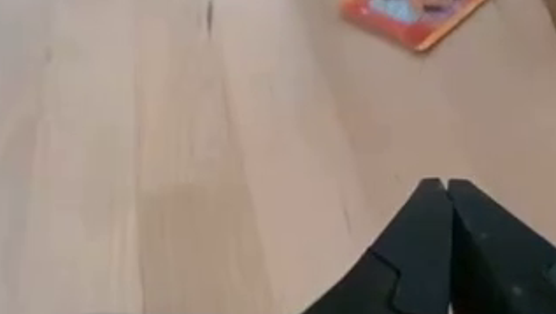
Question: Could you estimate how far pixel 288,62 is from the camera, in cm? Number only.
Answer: 30.4

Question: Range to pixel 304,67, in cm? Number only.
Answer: 29.9

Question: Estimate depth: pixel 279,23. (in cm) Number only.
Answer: 32.7

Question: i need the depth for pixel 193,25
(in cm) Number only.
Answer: 33.5

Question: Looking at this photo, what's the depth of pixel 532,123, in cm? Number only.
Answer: 25.1

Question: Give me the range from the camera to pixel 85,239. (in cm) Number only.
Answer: 24.6

